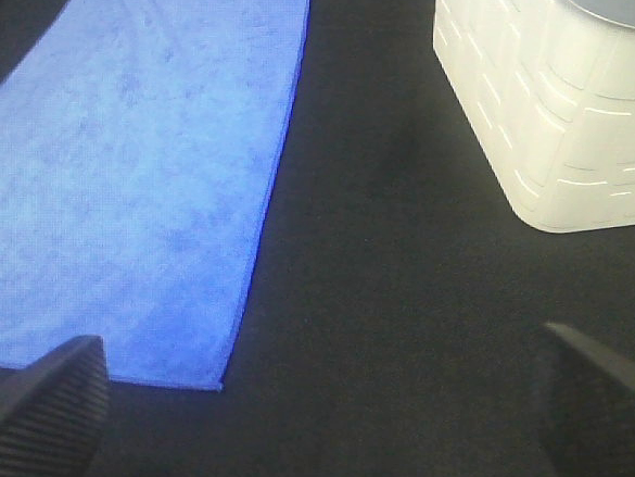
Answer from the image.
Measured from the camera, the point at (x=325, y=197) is 471mm away.
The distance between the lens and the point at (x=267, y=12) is 640mm.
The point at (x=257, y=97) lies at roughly 550mm from the camera.
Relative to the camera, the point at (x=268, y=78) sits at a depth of 568mm.
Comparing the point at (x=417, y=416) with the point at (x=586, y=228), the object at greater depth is the point at (x=586, y=228).
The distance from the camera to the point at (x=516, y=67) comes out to 374mm.
